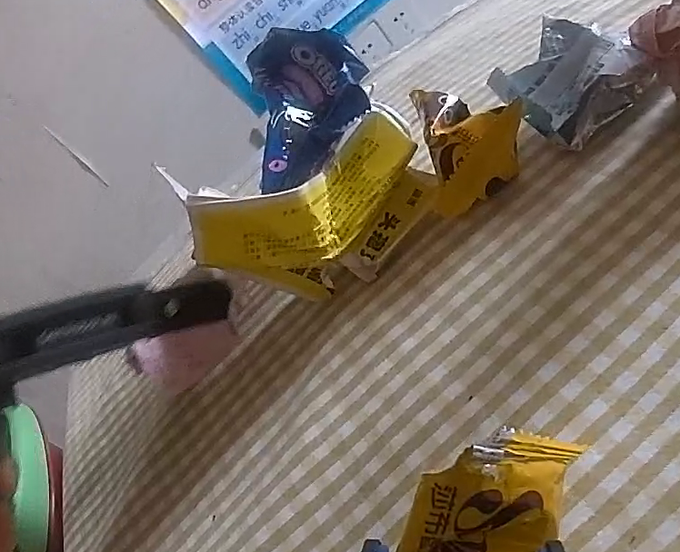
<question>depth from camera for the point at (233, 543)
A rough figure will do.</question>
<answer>0.19 m.</answer>
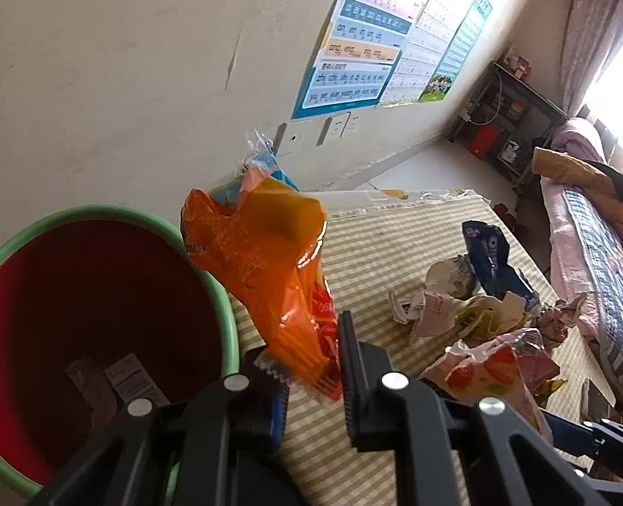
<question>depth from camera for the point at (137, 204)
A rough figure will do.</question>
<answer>0.46 m.</answer>
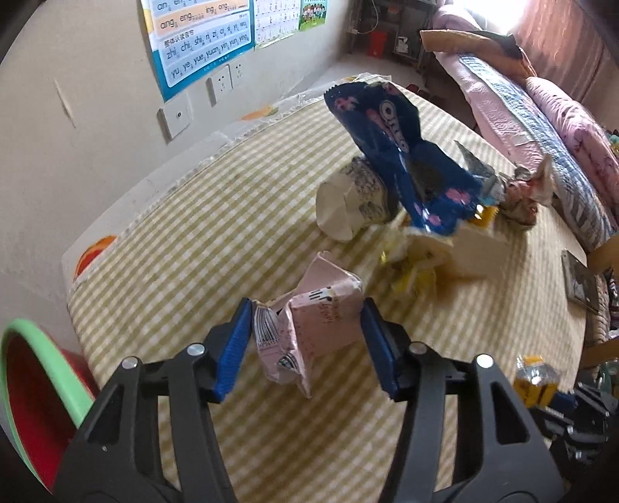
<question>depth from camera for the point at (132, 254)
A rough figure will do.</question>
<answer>0.15 m.</answer>
